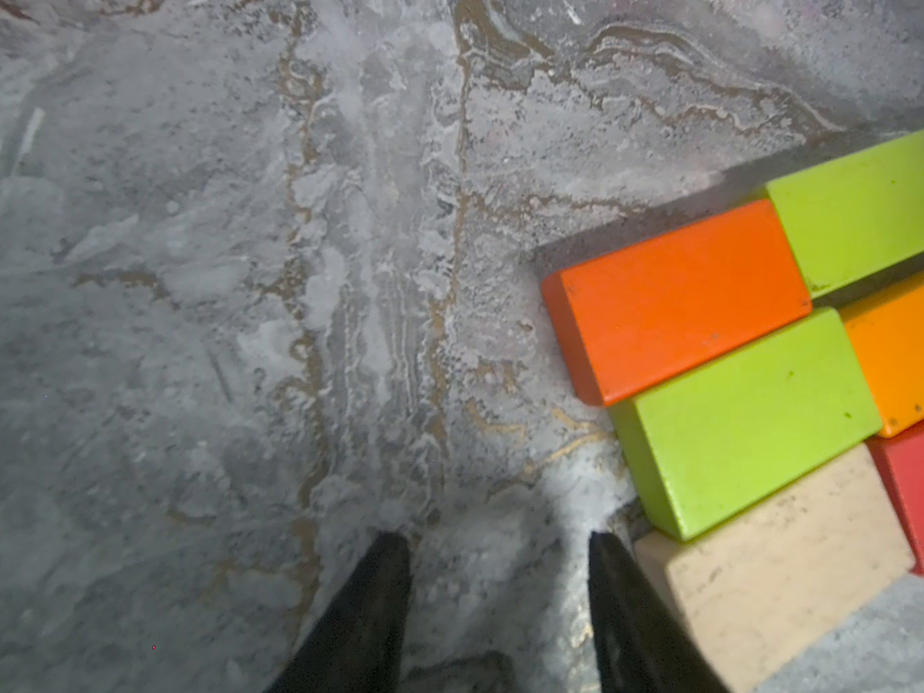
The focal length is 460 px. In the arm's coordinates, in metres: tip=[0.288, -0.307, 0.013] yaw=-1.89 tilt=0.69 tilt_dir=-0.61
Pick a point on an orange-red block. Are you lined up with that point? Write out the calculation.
Orange-red block: at (677, 301)
Going straight down, the gripper lands at: (496, 555)
Offset right in the picture ≈ 0.038 m
Offset up in the picture ≈ 0.050 m
Picture right, in the arm's axes = (cos(yaw), sin(yaw)) = (cos(-1.89), sin(-1.89)) = (-0.314, -0.949)
Picture up, in the arm's axes = (-sin(yaw), cos(yaw)) = (0.949, -0.314)
Move = offset right × picture right + offset up × picture up = 0.038 × (-0.314, -0.949) + 0.050 × (0.949, -0.314) = (0.036, -0.052) m
Goal = tip + move = (0.288, -0.307) + (0.036, -0.052) = (0.324, -0.359) m
Distance to move = √(0.036² + (-0.052)²) = 0.063 m
Lined up (within 0.02 m)? 0.063 ≥ 0.02, so no
